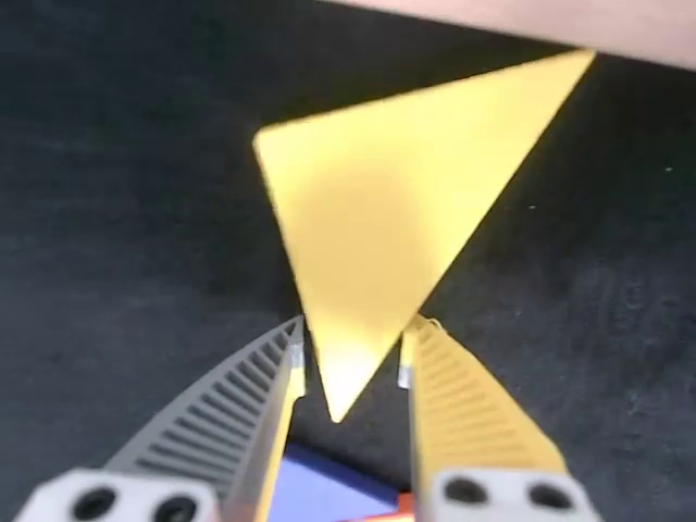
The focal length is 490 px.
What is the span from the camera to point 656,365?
0.452 ft

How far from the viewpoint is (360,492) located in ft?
0.48

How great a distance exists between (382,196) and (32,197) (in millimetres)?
74

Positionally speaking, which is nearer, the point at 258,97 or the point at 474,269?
the point at 258,97

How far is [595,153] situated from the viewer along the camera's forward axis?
4.37 inches

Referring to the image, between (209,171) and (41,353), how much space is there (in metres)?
0.07

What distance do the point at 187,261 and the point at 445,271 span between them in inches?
2.43

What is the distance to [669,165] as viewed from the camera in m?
0.11

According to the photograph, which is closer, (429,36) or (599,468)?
(429,36)

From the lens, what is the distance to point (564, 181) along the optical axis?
113 millimetres

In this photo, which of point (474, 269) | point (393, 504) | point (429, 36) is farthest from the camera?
point (393, 504)

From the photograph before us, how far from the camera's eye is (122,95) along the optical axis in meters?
0.10

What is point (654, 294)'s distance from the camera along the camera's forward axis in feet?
0.42

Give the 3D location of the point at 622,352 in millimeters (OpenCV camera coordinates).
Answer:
(78, 27, 135)

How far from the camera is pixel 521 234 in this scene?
0.389 feet

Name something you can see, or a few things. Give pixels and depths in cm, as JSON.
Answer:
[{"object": "yellow triangle", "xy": [402, 218], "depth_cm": 11.3}]

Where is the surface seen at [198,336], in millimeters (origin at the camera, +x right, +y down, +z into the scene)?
(-34, 20, 124)

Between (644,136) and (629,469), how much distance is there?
10.9 cm
